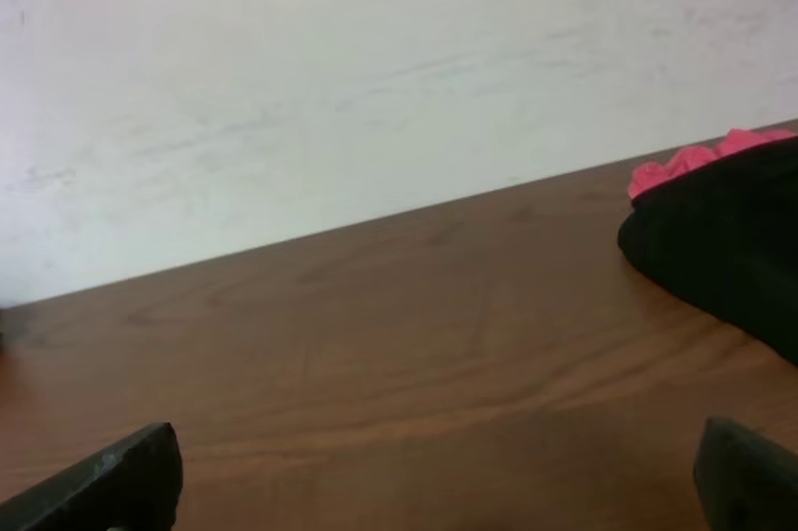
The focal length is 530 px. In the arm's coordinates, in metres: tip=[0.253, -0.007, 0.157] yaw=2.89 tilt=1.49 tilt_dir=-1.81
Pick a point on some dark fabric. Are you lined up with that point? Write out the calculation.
Dark fabric: at (797, 238)
Where the gripper would land if lowered straight down: below the picture
Gap right in the picture ~ 0.226 m
Gap up in the picture ~ 0.268 m
Picture right, in the arm's axes = (cos(yaw), sin(yaw)) = (cos(2.89), sin(2.89)) = (-0.969, 0.249)
Picture up, in the arm's axes = (-sin(yaw), cos(yaw)) = (-0.249, -0.969)
Move = gap right * picture right + gap up * picture up = 0.226 * (-0.969, 0.249) + 0.268 * (-0.249, -0.969) = (-0.286, -0.203) m
New position = tip + move = (0.253, -0.007) + (-0.286, -0.203) = (-0.033, -0.210) m
Length of the move = sqrt((-0.286)**2 + (-0.203)**2) = 0.351 m
Lined up (within 0.02 m)? 0.351 >= 0.02, so no
